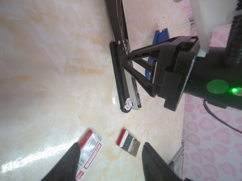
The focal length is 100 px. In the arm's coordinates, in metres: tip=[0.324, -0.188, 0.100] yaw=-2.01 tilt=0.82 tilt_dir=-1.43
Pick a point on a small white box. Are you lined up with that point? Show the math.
Small white box: pixel (91, 148)
Going straight down, the gripper lands at: (70, 121)
Gap right in the picture ≈ 0.030 m
Gap up in the picture ≈ -0.050 m
Picture right, in the arm's axes = (cos(yaw), sin(yaw)) = (cos(-2.01), sin(-2.01)) = (-0.425, -0.905)
Picture up, in the arm's axes = (-sin(yaw), cos(yaw)) = (0.905, -0.425)
Move = gap right × picture right + gap up × picture up = 0.030 × (-0.425, -0.905) + (-0.050) × (0.905, -0.425) = (-0.058, -0.006) m
Goal = tip + move = (0.324, -0.188) + (-0.058, -0.006) = (0.266, -0.194) m
Distance to move = √((-0.058)² + (-0.006)²) = 0.058 m
Lined up (within 0.02 m)? 0.058 ≥ 0.02, so no
